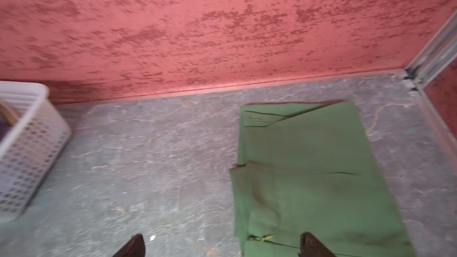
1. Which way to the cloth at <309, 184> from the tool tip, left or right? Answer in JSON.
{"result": "right"}
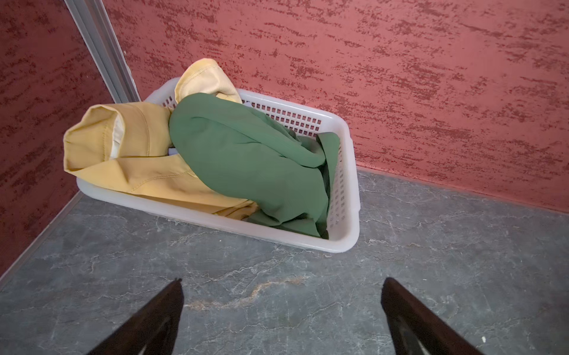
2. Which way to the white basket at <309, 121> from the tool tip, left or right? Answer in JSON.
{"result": "right"}
